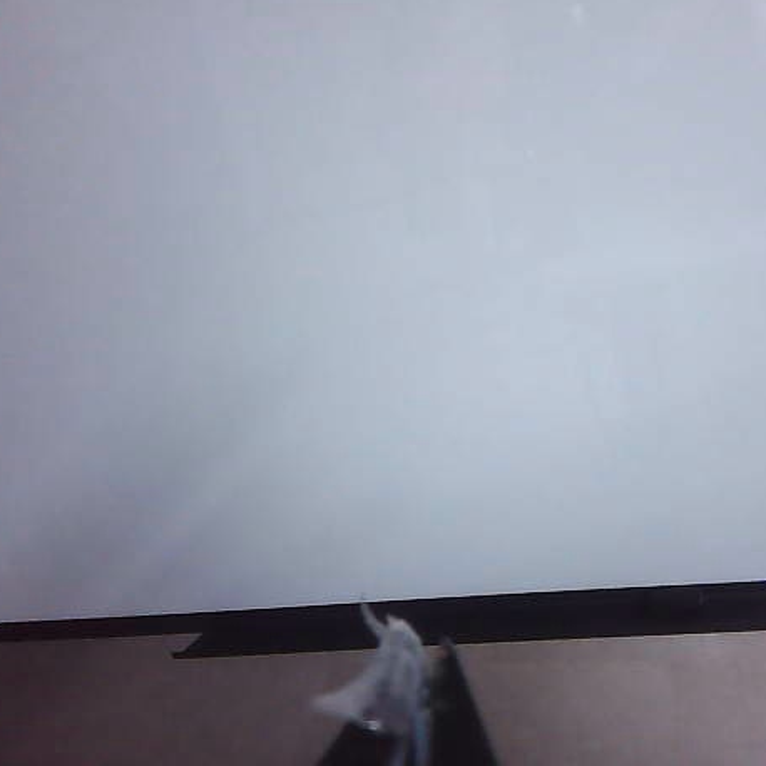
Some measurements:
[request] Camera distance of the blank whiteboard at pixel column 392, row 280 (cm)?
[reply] 41.6 cm.
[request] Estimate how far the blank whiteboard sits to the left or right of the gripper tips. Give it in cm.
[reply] 5.2 cm left.
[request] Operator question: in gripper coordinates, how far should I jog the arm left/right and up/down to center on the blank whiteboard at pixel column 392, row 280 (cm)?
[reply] 5.2 cm left and 8.1 cm down.
